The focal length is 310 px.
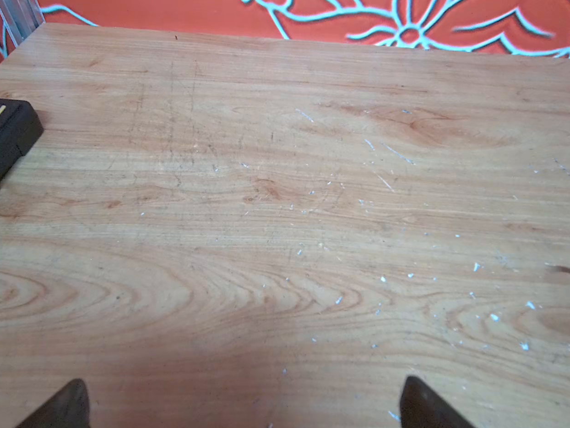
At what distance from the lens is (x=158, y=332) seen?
0.16 m

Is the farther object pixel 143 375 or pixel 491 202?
pixel 491 202

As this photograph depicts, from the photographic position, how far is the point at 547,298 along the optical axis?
0.21 metres

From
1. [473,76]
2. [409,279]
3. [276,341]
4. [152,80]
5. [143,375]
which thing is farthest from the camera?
[473,76]

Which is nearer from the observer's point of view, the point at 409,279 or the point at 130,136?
the point at 409,279

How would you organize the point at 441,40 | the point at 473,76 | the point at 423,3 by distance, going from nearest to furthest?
the point at 473,76
the point at 423,3
the point at 441,40

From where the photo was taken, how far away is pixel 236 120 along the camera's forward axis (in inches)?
11.40

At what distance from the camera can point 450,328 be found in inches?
7.54

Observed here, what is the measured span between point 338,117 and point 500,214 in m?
0.15

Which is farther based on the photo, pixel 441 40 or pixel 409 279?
pixel 441 40

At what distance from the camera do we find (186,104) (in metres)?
0.30

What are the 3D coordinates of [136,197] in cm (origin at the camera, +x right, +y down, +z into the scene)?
(-11.2, -1.2, 21.7)

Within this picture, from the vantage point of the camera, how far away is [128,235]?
196 millimetres

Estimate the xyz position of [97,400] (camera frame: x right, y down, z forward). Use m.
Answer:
(-0.092, 0.085, 0.137)

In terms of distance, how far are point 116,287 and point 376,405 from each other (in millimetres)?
154

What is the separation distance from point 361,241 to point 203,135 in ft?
0.52

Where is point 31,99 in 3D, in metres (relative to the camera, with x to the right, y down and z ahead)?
(-0.251, -0.106, 0.273)

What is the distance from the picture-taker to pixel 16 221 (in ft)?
0.62

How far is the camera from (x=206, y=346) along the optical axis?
0.530 ft

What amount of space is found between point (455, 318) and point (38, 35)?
0.52 metres

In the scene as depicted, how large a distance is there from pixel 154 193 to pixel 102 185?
0.04 metres

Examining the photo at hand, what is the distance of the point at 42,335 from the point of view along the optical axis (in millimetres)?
150

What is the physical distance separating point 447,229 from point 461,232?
10mm
